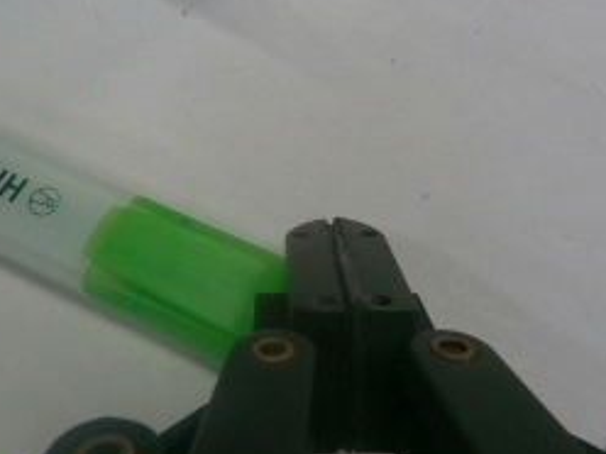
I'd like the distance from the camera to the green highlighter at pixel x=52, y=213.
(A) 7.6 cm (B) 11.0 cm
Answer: (B) 11.0 cm
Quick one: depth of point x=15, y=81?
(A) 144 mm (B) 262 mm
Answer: (A) 144 mm
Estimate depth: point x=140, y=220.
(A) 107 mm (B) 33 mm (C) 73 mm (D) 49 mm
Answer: (A) 107 mm
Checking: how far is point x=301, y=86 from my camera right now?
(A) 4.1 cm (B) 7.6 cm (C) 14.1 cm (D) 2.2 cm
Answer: (C) 14.1 cm
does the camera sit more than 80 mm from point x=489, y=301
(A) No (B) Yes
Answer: (B) Yes
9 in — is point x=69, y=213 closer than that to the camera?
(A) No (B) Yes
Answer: (B) Yes
